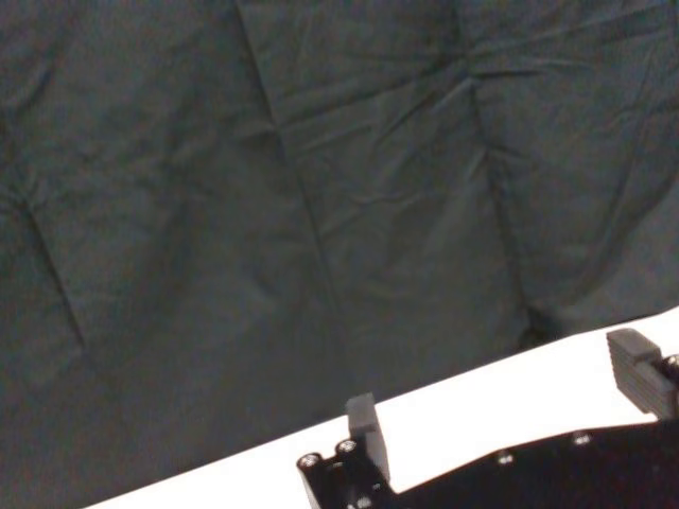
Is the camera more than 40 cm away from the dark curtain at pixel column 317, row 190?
yep

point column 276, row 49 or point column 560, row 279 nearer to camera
point column 276, row 49

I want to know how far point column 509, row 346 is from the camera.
about 60.6 cm

